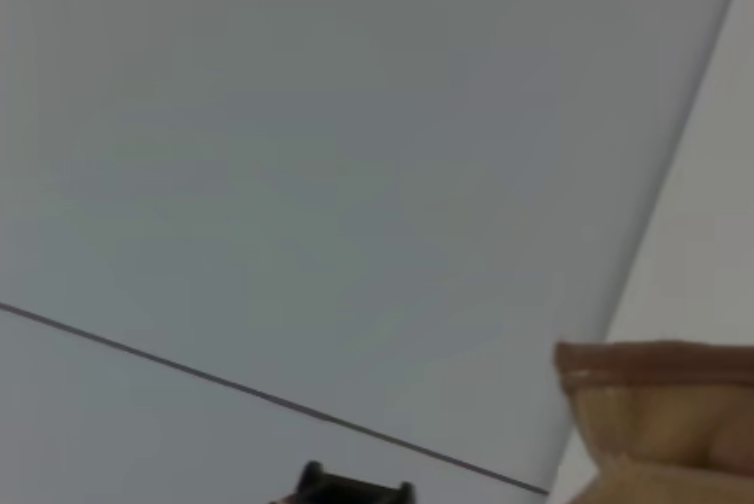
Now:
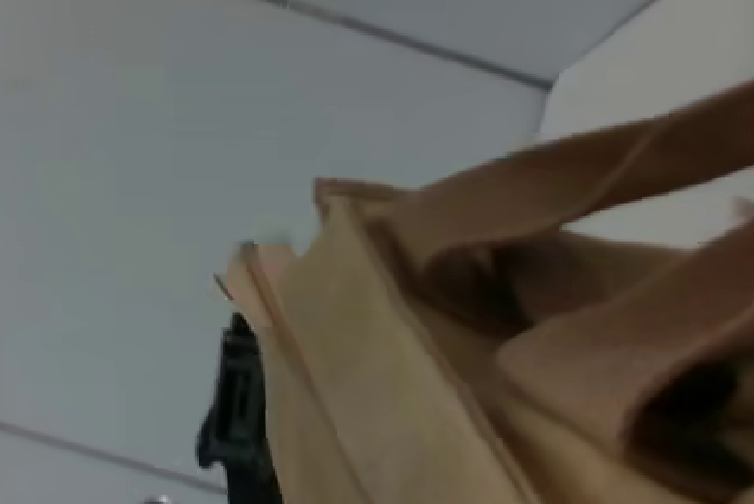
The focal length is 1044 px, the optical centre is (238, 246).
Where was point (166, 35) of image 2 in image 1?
out of view
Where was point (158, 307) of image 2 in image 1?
[257, 208]
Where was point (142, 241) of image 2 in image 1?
[242, 130]
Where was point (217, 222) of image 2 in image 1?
[330, 111]
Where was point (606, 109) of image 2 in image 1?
out of view
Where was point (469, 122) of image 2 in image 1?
[643, 0]
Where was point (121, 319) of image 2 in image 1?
[215, 219]
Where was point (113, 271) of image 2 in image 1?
[207, 163]
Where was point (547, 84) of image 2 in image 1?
out of view
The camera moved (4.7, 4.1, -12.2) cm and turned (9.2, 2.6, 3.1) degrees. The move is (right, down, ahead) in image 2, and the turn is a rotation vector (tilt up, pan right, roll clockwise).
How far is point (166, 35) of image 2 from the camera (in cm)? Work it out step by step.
In image 1: out of view, so can't triangulate
Estimated depth ≈ 88.8 cm
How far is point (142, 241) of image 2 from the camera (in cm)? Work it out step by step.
In image 1: (242, 130)
Lens distortion: small
Without the rotation = (242, 130) rotated by (-9.2, -2.6, -3.1) degrees = (193, 299)
Shift in y = 299 - 241 = 58 px
Pixels from centre = 299 - 246 = 53 px
Depth = (focal length × move down - pixels from centre × move ahead) / shift = (1044 × 4.1 - 53 × (-12.2)) / 58 = (4280.4 - (-646.6)) / 58 = 4927 / 58 = 84.9 cm
